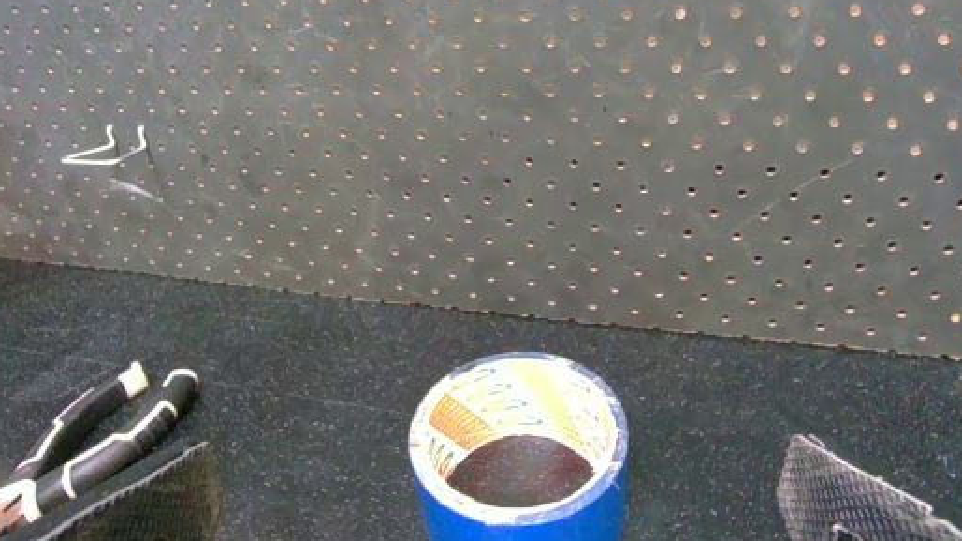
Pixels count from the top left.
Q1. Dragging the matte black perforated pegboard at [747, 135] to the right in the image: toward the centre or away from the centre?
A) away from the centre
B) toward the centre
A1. A

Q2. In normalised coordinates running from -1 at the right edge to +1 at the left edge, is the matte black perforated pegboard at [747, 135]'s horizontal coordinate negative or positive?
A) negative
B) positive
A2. A

